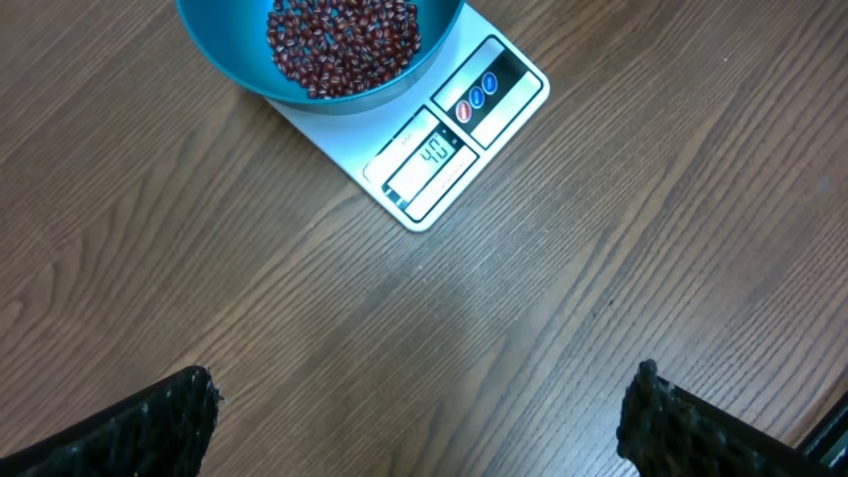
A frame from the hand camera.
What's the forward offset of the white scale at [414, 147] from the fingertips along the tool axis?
The white scale at [414, 147]: 9.4in.
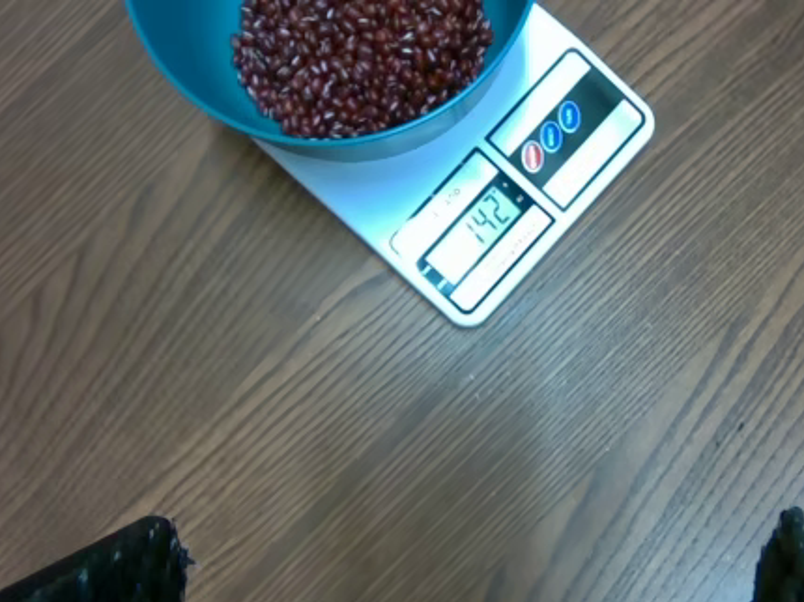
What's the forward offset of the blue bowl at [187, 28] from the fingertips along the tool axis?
The blue bowl at [187, 28]: 8.9in.
